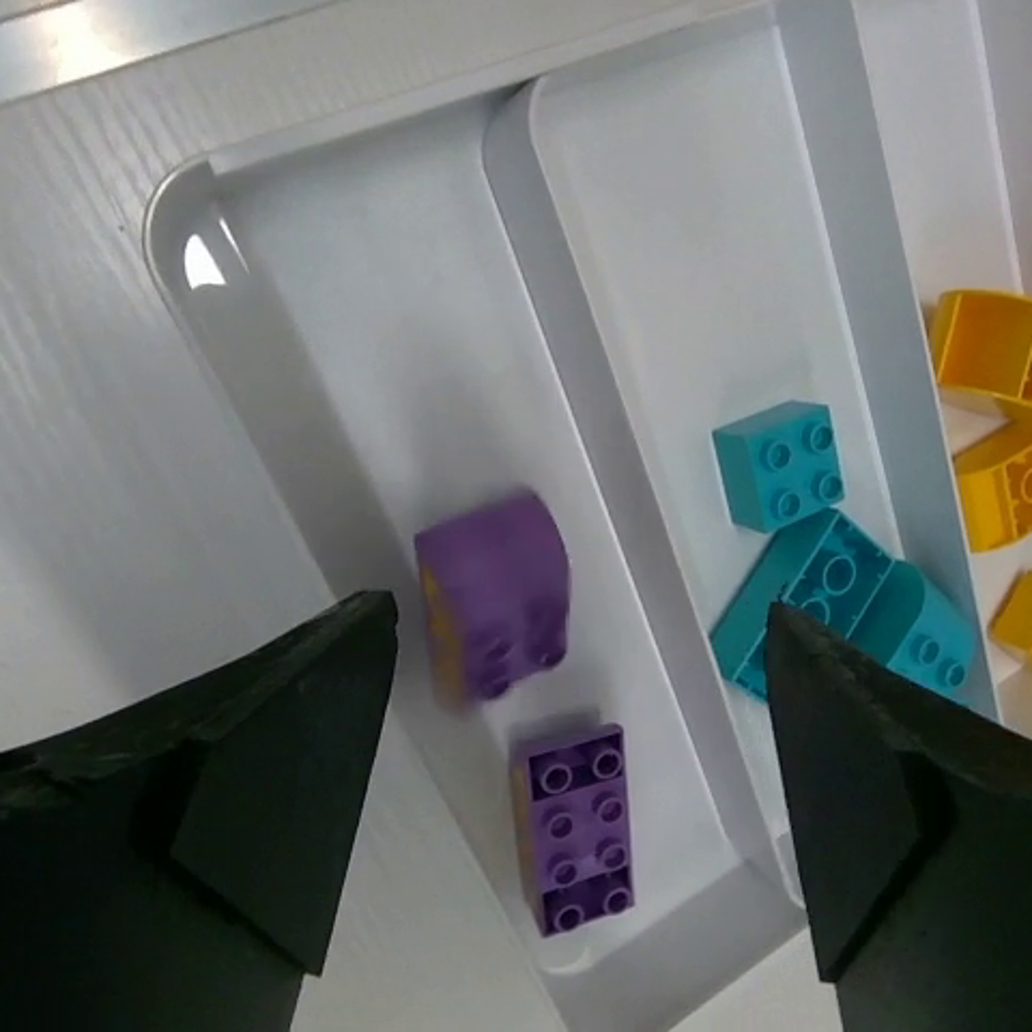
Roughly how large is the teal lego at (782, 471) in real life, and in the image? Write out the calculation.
Real size ≈ 3.6 cm
Opposite edges: (767, 411), (795, 524)
Size in pixels = √((795 − 767)² + (524 − 411)²) = 116 px
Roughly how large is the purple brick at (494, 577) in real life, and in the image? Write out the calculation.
Real size ≈ 4.6 cm
Opposite edges: (485, 509), (510, 683)
Size in pixels = √((510 − 485)² + (683 − 509)²) = 176 px
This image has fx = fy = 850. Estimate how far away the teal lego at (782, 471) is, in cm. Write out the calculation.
Depth = focal length × real size ÷ size in pixels = 850 × 3.6 ÷ 116 = 26.4 cm
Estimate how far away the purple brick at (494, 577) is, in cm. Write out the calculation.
Depth = focal length × real size ÷ size in pixels = 850 × 4.6 ÷ 176 = 22.2 cm
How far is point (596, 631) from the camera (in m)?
0.263
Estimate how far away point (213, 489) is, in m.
0.214
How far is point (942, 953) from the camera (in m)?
0.071
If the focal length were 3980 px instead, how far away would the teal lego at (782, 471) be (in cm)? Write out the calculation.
Depth = focal length × real size ÷ size in pixels = 3980 × 3.6 ÷ 116 = 123.5 cm
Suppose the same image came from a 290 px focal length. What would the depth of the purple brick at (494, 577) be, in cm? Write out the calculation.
Depth = focal length × real size ÷ size in pixels = 290 × 4.6 ÷ 176 = 7.6 cm
